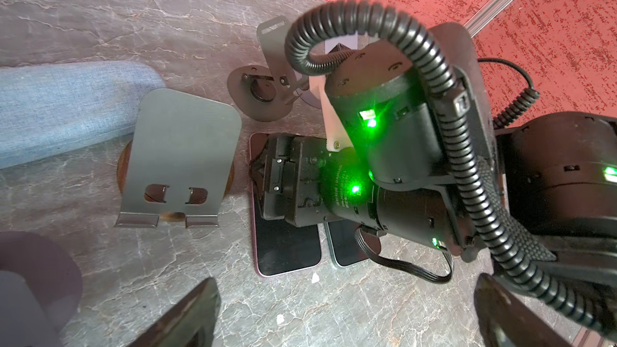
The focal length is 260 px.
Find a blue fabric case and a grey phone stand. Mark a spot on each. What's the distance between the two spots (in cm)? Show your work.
Blue fabric case: at (55, 106), depth ~ 19.5 cm
Grey phone stand: at (177, 153), depth ~ 19.6 cm
Offset in the image plane ~ 9.9 cm
Depth offset = 19.6 - 19.5 = 0.1 cm
Straight-line distance = sqrt(offset in the image plane**2 + depth offset**2) = sqrt(9.9**2 + 0.1**2) = 9.9 cm
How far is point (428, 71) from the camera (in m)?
0.09
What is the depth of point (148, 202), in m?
0.20
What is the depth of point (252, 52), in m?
0.37
